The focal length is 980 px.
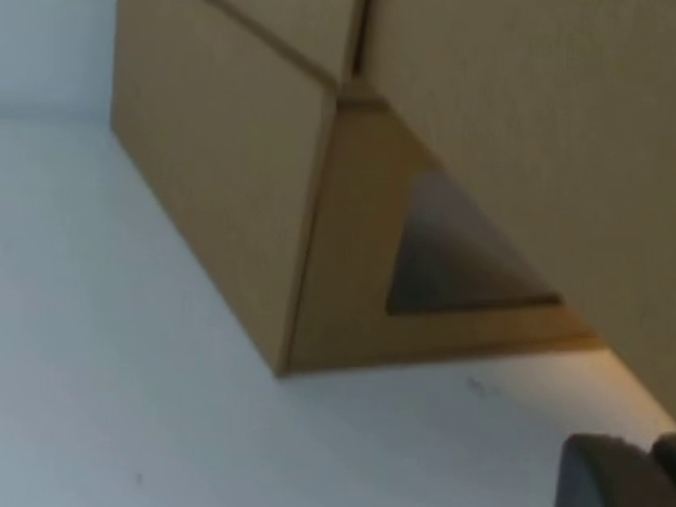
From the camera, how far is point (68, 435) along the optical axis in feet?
1.097

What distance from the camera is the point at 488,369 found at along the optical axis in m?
0.427

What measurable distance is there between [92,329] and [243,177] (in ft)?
0.299

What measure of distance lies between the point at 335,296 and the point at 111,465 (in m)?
0.113

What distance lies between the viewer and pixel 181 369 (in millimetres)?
385

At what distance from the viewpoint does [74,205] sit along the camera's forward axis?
0.509 metres

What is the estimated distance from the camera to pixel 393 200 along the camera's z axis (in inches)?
15.00

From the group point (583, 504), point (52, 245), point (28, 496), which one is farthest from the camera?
point (52, 245)

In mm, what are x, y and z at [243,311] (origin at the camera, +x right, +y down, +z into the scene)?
(-41, 25, 422)

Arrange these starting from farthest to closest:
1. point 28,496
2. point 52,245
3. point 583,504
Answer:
point 52,245 → point 28,496 → point 583,504

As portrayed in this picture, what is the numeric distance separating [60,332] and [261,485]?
0.387ft

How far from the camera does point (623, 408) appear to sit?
1.370 feet

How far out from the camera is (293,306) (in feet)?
1.258

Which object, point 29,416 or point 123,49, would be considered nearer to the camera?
point 29,416

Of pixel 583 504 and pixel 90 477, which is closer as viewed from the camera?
pixel 583 504

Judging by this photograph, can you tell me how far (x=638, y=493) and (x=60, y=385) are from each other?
0.962 feet

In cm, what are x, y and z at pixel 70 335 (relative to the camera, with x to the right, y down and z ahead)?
(-10.9, 3.3, 39.3)

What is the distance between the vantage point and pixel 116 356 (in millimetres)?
385

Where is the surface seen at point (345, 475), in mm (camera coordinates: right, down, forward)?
(3, 79, 343)

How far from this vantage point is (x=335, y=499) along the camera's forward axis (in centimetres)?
33.0

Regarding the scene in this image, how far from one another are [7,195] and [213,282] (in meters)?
0.134

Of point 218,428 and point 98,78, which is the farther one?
point 98,78

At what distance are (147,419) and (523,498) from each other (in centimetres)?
13.8
